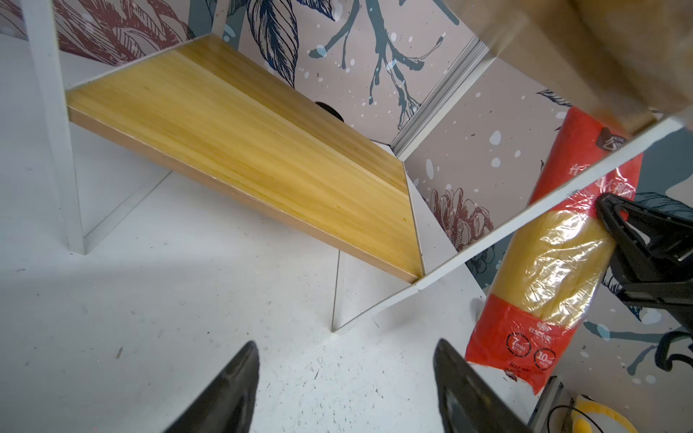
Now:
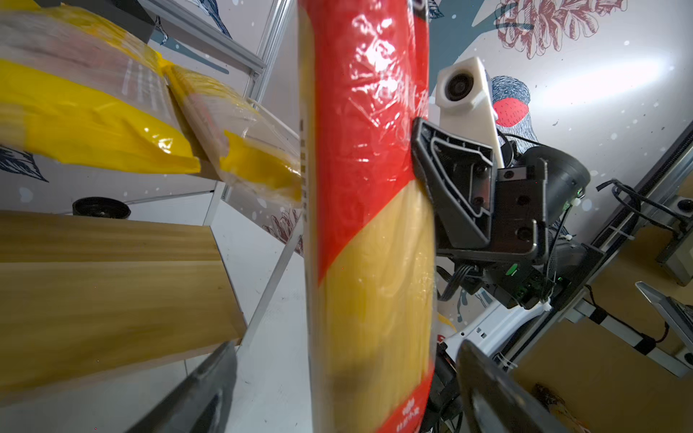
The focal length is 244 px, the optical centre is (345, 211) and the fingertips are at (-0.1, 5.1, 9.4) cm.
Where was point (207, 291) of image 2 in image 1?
[394, 215]
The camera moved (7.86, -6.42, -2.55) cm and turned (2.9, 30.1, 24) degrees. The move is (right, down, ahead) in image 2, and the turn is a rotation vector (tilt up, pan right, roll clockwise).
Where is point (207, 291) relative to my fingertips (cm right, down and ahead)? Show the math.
Match in image 1: (394, 215)
Lens distortion: small
Corrected for the turn = (394, 215) rotated by (-2.9, -30.1, -24) degrees = (266, 234)
Shift in x = 266 - 207 = 59 px
Pixels from centre = 266 - 345 = -79 px
Depth = (focal length * move right - pixels from centre * move ahead) / shift = (244 * 7.86 - (-79) * (-2.55)) / 59 = (1917.84 - 201.45) / 59 = 1716.39 / 59 = 29.1 cm
Right of the camera: about -16.4 cm
Down from the camera: about 9.0 cm
From the fingertips = (right, down, depth) - fingertips = (-16.4, 9.0, 29.1) - (-0.1, 5.1, 9.4) = (-16.3, 3.9, 19.7) cm
Is that point where the fingertips would close? no
